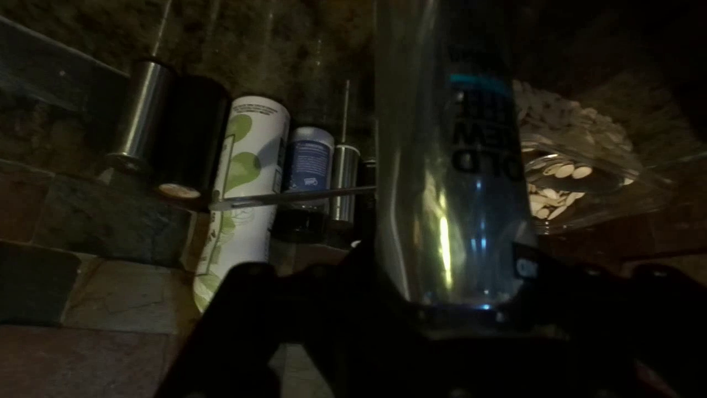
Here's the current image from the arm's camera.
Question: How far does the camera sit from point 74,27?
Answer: Depth: 28.0 centimeters.

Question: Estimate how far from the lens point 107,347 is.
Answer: 27.0 centimeters from the camera.

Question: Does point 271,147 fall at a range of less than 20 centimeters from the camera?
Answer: No

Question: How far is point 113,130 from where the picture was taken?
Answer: About 30.6 centimeters.

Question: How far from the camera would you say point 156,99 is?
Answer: The camera is 30.3 centimeters from point 156,99.

